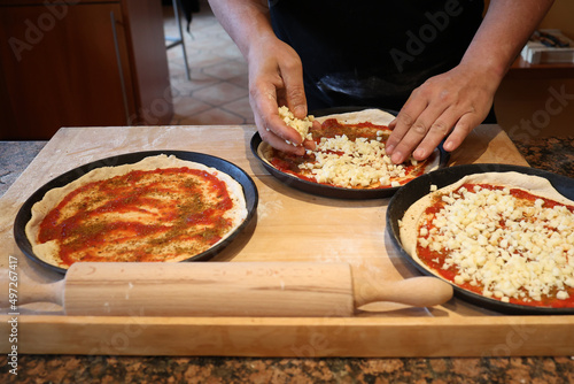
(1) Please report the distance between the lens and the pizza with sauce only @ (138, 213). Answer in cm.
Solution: 90.5 centimetres
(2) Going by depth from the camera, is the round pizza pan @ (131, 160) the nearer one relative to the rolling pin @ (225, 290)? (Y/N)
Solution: N
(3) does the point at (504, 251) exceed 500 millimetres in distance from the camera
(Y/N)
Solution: Y
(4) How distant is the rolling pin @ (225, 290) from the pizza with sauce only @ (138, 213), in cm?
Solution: 23.7 centimetres
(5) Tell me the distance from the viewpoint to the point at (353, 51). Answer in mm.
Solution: 1122 millimetres
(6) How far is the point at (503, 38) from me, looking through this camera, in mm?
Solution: 994 millimetres
